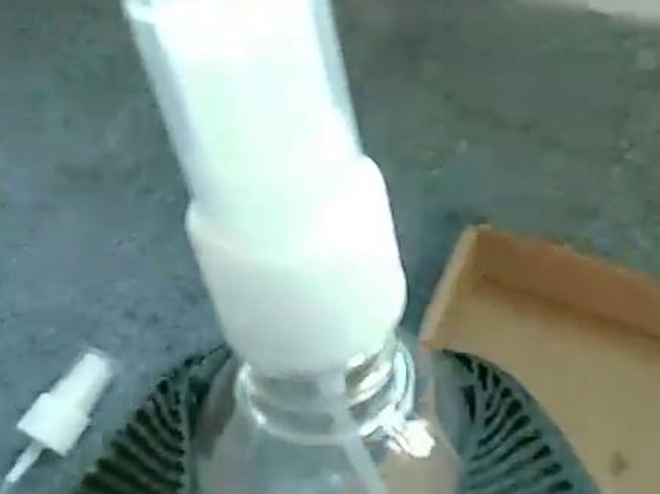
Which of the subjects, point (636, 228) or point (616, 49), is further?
point (616, 49)

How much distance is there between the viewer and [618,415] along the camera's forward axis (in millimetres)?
265

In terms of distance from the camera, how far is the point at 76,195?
347mm

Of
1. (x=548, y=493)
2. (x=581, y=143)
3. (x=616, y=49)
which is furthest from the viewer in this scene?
(x=616, y=49)

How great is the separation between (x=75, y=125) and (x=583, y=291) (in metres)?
0.268

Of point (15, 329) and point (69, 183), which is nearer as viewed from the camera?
point (15, 329)

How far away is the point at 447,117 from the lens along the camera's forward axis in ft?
1.130

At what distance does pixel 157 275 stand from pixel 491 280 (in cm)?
15.2

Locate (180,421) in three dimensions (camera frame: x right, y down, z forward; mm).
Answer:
(-22, 25, 102)

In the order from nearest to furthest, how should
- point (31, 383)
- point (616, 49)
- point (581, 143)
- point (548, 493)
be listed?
point (548, 493) → point (31, 383) → point (581, 143) → point (616, 49)

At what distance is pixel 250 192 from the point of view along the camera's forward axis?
0.080 meters

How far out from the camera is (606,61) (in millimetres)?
350

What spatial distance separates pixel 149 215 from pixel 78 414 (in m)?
0.102

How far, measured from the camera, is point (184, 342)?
0.995 ft

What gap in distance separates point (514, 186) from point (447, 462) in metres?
0.241

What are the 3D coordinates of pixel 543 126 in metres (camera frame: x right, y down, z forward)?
(0.106, -0.060, 0.335)

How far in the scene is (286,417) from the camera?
100 mm

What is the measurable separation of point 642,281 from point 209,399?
0.197 meters

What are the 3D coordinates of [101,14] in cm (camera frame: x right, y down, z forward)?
(-13.4, -13.6, 40.7)

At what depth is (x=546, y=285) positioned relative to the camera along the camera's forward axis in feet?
0.909

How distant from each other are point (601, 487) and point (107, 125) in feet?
0.950

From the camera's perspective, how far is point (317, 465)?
0.325 ft
